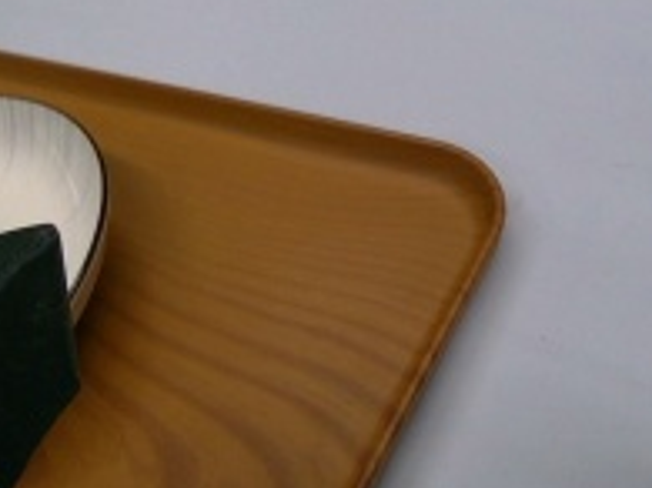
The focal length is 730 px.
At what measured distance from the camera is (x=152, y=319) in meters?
0.230

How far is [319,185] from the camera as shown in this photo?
0.844 ft

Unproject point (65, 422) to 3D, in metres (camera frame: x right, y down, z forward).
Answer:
(-0.073, 0.051, 0.210)

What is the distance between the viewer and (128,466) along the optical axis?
19.6 cm

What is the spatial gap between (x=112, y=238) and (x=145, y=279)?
1.06 inches

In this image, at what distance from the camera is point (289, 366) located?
0.207 meters

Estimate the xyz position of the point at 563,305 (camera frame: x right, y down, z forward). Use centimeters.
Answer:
(6.8, 1.8, 20.6)

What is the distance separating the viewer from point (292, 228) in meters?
0.245

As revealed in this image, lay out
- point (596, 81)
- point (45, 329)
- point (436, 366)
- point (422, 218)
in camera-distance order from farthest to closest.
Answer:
point (596, 81), point (422, 218), point (436, 366), point (45, 329)

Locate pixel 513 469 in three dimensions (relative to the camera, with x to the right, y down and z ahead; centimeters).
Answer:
(4.6, 5.5, 17.6)

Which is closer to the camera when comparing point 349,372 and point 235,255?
point 349,372

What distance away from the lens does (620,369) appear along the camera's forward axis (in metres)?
0.189

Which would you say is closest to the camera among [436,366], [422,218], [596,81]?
[436,366]

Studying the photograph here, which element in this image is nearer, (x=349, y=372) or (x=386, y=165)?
(x=349, y=372)

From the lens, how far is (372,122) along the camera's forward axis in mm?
282

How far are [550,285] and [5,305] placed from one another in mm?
169

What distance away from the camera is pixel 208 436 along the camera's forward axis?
0.648 feet

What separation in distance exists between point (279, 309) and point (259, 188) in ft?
0.187

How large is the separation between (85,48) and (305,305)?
8.54 inches

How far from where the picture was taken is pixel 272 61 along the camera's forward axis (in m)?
0.326

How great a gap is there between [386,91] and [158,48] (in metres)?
0.124

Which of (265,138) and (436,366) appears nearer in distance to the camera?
(436,366)

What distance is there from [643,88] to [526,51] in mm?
52
